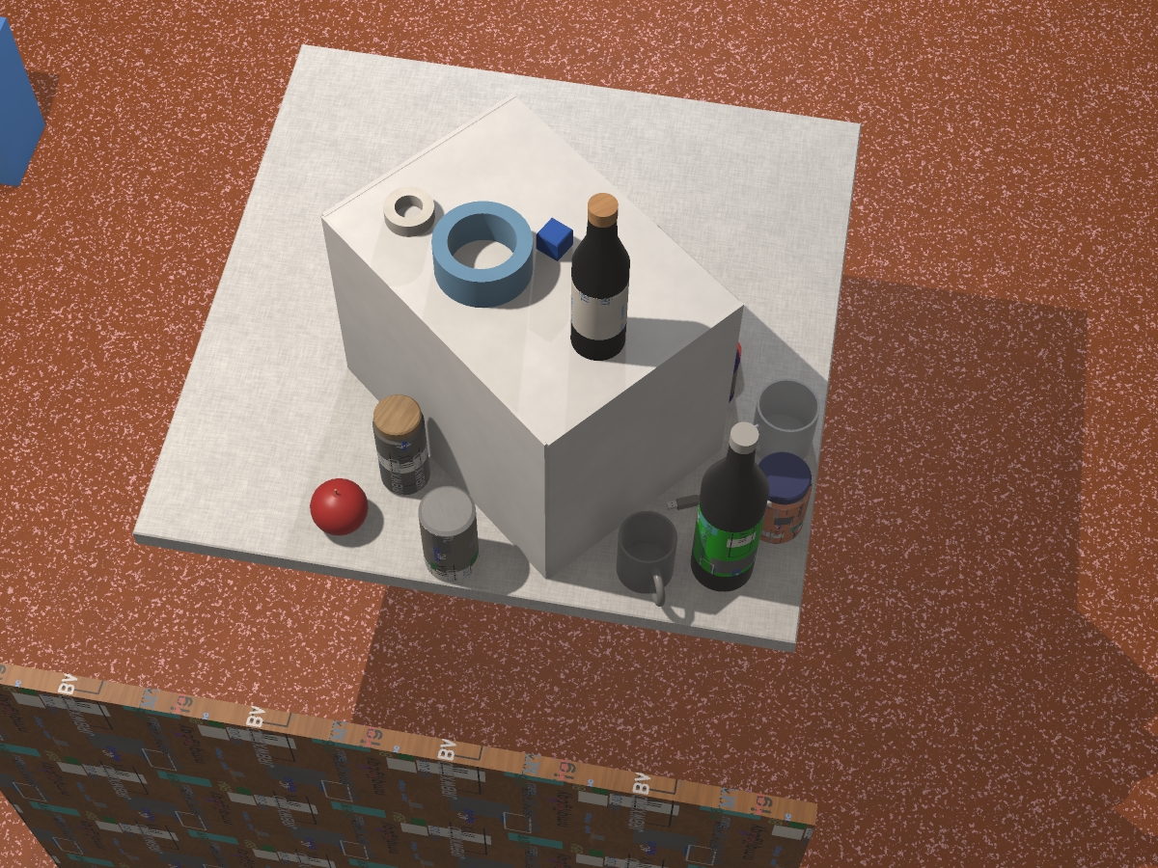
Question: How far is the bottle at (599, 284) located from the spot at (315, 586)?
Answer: I get 1.25 m.

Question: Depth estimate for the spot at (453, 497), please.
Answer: It's roughly 2.08 m from the lens.

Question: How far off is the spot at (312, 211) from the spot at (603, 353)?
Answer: Close to 0.67 m.

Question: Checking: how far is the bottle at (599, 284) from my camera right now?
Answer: It's roughly 1.83 m from the lens.

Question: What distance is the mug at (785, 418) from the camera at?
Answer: Maybe 2.28 m.

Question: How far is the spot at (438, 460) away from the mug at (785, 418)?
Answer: About 0.44 m.

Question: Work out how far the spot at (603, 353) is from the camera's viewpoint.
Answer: Maybe 1.94 m.

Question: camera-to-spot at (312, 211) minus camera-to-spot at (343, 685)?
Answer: -0.39 m.

